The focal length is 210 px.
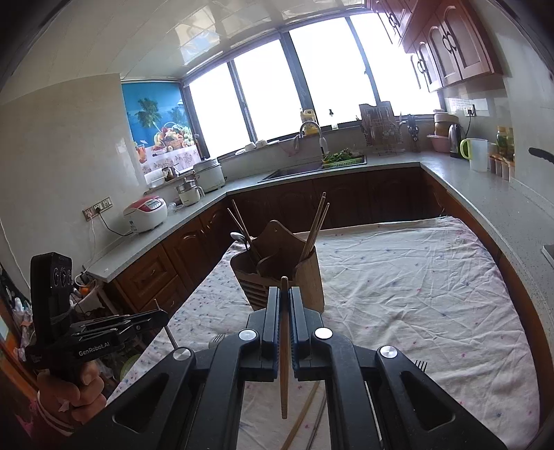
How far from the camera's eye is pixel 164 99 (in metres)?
1.73

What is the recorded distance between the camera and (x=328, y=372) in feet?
0.21

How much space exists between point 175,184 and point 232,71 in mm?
1378

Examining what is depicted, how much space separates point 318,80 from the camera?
1.58 m

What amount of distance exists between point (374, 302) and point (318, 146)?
63.91 inches

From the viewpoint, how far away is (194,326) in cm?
43.7

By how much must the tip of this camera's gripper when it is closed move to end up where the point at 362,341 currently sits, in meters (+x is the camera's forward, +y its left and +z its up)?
(0.173, -0.132, -0.134)

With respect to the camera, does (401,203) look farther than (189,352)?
Yes

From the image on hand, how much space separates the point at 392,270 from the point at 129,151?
193.0 cm

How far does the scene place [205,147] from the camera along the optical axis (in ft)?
7.54

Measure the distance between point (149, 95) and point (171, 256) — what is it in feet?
5.83

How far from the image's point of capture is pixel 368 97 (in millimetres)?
1498

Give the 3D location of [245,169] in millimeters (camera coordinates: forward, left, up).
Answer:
(2097, 369, 703)

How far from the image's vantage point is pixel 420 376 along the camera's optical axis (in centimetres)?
4.7

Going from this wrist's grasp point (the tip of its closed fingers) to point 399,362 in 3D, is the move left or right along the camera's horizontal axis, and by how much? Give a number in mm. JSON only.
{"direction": "right", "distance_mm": 39}

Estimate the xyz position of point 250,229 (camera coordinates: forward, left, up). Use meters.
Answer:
(1.727, 0.250, 0.064)

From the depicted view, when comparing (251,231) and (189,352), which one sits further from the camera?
(251,231)

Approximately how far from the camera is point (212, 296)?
53.1 centimetres

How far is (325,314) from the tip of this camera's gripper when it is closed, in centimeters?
28.9

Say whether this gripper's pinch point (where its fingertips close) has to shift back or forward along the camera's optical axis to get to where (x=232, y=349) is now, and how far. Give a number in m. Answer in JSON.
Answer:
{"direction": "back", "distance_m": 0.061}

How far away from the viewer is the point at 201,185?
185.9 cm

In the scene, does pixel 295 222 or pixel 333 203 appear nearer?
pixel 333 203

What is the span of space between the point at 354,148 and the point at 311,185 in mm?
597

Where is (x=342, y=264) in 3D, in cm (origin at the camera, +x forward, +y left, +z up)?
(50.2, -14.7, -6.7)

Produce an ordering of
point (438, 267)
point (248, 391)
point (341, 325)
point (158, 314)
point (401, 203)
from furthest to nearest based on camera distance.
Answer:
point (401, 203)
point (438, 267)
point (341, 325)
point (248, 391)
point (158, 314)

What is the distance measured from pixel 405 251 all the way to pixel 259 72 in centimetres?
220.0

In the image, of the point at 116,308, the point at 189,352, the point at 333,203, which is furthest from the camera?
the point at 333,203
